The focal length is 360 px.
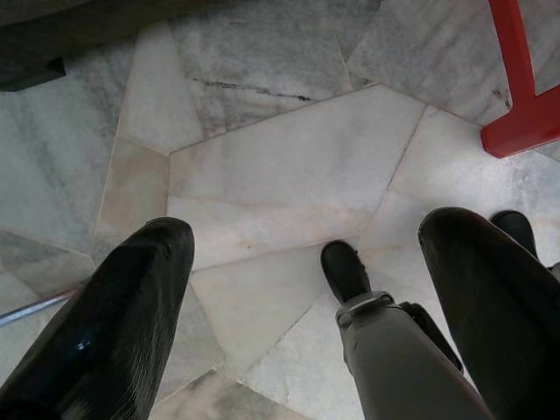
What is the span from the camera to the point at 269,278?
0.67 m

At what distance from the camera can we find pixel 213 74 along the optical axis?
0.65m

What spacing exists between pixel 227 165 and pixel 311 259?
0.23 m

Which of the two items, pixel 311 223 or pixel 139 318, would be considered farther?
pixel 311 223

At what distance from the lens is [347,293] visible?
0.59m

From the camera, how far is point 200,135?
0.66 metres

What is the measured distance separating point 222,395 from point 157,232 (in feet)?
2.32

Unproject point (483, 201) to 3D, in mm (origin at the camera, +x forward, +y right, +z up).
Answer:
(620, 350, 16)

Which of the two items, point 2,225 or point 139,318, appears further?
point 2,225

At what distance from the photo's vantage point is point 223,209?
2.193 feet

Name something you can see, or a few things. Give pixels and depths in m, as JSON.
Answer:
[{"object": "marble floor", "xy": [280, 166], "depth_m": 0.653}]

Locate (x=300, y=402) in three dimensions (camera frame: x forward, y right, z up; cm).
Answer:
(67.3, 3.3, -36.4)

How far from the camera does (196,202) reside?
673 millimetres

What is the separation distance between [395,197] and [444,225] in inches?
22.32

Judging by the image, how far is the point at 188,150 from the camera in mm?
669

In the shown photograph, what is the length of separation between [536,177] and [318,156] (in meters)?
0.38

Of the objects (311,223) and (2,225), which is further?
(2,225)

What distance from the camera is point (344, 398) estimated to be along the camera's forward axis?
26.12 inches
